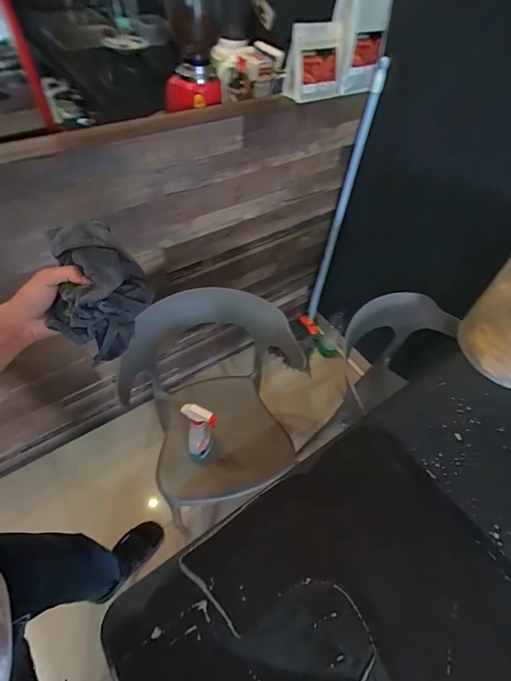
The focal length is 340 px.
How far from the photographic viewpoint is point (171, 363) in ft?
4.763

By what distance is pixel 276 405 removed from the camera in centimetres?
161.4

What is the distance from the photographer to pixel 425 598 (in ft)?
1.831

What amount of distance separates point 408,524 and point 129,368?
1.052 meters

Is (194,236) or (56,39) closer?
(194,236)

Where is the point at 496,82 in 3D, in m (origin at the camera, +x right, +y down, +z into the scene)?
(0.673, -0.722, 0.958)

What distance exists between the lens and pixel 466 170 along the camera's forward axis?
1165mm

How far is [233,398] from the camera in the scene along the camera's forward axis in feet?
3.605

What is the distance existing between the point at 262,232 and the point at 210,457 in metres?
0.780

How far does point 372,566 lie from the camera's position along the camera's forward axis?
588 mm

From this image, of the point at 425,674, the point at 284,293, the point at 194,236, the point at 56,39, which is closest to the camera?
the point at 425,674

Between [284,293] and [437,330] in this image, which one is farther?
[284,293]

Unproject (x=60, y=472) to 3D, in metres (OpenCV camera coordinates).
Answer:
(-0.866, 0.585, 1.523)

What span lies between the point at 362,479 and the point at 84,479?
4.530ft

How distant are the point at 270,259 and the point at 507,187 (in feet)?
2.778

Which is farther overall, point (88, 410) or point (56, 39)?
point (56, 39)

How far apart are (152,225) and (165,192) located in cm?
10.2

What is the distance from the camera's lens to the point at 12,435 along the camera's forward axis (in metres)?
1.202

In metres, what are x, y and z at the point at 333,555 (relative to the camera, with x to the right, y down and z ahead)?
(0.135, 0.375, 0.598)

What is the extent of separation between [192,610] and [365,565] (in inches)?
11.65

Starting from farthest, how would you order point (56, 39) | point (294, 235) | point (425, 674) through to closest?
point (56, 39) > point (294, 235) > point (425, 674)

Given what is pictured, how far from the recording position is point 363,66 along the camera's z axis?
94.4cm

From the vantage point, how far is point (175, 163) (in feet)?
2.755
